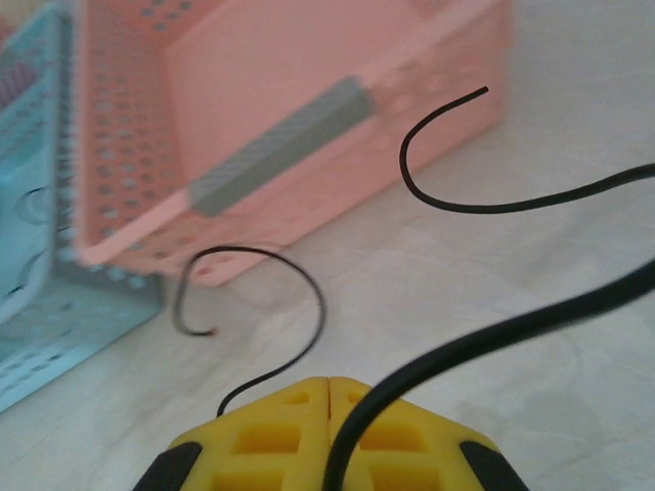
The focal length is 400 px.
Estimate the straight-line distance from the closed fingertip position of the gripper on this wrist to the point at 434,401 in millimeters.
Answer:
95

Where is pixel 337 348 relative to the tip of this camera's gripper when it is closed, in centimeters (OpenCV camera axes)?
(0.6, 1.5, 10.5)

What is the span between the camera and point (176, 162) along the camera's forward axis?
0.965 feet

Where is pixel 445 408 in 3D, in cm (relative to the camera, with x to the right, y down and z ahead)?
(5.1, 6.7, 16.7)

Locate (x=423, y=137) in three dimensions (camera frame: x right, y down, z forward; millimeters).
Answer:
(47, -51, 186)

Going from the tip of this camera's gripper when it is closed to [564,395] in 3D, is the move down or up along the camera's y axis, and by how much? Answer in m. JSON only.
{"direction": "down", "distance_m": 0.021}

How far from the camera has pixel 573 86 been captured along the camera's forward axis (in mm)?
192

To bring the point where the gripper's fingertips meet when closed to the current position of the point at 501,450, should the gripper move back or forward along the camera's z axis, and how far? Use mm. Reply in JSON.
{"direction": "forward", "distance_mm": 60}

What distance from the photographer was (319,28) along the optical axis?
289mm

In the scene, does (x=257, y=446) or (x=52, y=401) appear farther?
(x=52, y=401)

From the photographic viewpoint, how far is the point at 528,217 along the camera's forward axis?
18.0cm

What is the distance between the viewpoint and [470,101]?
0.579ft

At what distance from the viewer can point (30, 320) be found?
20.9 centimetres

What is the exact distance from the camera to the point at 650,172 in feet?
0.538

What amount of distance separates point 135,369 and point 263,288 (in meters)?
0.103

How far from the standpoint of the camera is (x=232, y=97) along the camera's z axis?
1.002 feet

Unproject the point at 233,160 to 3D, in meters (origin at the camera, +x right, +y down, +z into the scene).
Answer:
(-0.034, -0.033, 0.154)

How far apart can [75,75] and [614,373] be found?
1.068ft

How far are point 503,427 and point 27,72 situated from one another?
462 millimetres

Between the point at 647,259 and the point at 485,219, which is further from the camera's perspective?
the point at 485,219

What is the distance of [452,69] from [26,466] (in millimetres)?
348

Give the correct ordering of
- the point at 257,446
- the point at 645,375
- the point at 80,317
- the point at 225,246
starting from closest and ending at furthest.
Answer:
the point at 257,446 → the point at 645,375 → the point at 225,246 → the point at 80,317

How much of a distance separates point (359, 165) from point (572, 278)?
0.102 meters

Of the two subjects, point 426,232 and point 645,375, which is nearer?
point 645,375

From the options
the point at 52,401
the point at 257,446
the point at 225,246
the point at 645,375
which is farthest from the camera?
the point at 52,401

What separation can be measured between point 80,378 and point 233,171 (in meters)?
0.216

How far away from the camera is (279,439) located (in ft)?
0.237
